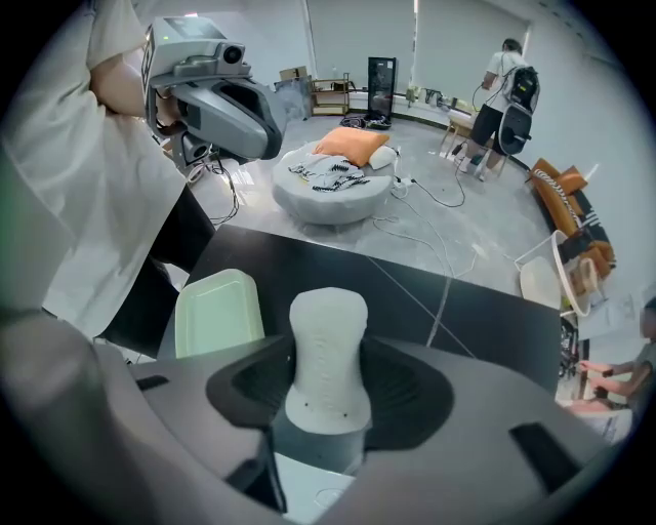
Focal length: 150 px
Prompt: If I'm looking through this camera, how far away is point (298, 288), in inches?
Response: 5.2 in.

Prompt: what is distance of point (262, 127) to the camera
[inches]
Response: 3.4 in.

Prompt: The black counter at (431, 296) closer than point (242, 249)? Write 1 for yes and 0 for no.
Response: 1

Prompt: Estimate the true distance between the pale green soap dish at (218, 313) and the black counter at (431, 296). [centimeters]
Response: 17.9 cm.

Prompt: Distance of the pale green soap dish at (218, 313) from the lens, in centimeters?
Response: 10.9 cm.

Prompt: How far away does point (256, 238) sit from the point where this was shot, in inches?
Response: 6.4 in.

